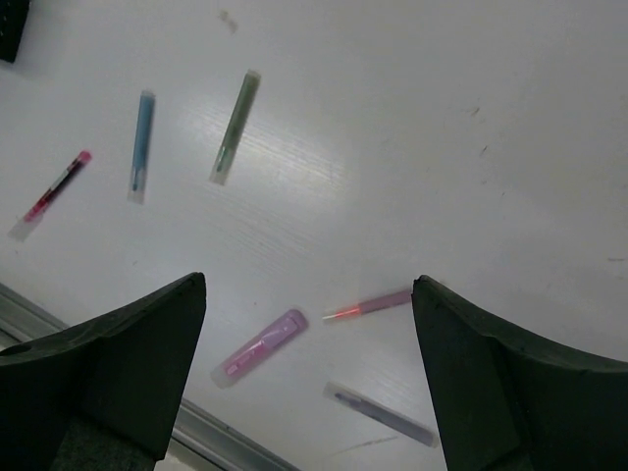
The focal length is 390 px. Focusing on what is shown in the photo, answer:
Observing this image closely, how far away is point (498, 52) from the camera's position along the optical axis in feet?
1.13

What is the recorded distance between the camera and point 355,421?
38.6 cm

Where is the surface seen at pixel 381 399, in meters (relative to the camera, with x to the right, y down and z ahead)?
(0.058, 0.166, 0.380)

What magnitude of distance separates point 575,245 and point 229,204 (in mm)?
330

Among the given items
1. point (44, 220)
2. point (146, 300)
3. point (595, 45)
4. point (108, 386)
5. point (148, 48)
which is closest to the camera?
point (108, 386)

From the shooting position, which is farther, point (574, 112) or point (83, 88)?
point (83, 88)

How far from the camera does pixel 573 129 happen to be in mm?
335

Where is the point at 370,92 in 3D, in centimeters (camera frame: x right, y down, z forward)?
(4.6, -13.4, 36.7)

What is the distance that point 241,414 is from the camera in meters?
0.41

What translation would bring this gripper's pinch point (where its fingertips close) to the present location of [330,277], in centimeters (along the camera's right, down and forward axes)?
(1.3, 2.5, 23.4)

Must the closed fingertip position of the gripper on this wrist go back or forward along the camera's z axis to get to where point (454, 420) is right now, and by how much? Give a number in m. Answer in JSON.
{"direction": "back", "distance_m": 0.048}

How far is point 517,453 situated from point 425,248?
300mm

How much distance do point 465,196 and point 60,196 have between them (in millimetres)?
443

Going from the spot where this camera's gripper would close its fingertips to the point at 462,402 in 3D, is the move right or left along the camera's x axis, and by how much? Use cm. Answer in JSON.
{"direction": "right", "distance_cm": 4.1}

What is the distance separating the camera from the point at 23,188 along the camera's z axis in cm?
45.0

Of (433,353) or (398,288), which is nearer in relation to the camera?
(433,353)

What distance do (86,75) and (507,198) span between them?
46.2cm

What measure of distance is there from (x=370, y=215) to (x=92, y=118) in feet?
1.07

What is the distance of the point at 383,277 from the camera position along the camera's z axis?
1.225 ft

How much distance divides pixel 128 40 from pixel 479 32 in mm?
361

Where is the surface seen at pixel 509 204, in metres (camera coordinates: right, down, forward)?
(0.170, -0.026, 0.348)

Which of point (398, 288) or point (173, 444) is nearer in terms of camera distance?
point (398, 288)

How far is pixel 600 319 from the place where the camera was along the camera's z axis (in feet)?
1.11

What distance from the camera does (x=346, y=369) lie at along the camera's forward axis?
385 millimetres

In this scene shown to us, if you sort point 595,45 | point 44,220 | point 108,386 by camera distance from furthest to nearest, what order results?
1. point 44,220
2. point 595,45
3. point 108,386

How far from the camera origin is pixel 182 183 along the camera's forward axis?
40.9 cm

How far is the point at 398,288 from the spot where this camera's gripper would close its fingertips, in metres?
0.24
